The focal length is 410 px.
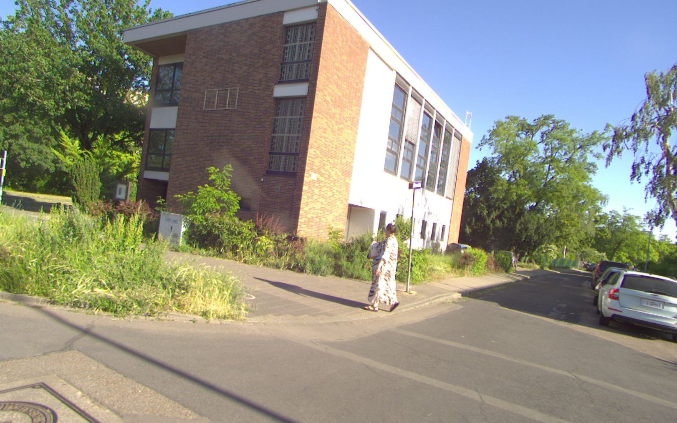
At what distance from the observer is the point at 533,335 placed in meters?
7.83

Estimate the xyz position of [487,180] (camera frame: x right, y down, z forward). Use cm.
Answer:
(1725, -343, 4834)

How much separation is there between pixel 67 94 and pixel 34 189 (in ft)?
127

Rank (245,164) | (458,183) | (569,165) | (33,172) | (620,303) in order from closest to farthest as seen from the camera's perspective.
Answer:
(620,303) < (245,164) < (458,183) < (569,165) < (33,172)

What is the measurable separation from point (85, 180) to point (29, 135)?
110 feet

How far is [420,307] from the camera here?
935cm

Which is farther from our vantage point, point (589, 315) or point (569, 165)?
point (569, 165)

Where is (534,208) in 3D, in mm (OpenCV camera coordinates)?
(21025, -252, 44692)

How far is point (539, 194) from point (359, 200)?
31818 mm

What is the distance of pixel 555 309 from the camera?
1257 cm

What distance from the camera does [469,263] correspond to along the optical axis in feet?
63.6

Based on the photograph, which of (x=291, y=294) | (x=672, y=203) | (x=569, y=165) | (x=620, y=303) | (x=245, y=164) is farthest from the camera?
(x=569, y=165)

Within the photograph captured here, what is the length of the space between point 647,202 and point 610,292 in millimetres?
18751

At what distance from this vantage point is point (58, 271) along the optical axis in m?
5.59

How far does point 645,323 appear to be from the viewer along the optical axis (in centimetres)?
934

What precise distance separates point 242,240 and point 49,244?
20.5 feet

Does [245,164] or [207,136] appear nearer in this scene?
[245,164]

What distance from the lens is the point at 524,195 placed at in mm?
43650

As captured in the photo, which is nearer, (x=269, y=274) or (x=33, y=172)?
(x=269, y=274)

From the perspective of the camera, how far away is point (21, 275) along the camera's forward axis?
5.54 meters

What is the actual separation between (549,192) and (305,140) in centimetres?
3691

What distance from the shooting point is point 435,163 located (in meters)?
29.1

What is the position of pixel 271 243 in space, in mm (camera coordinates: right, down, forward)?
(-1986, 911, 12029)
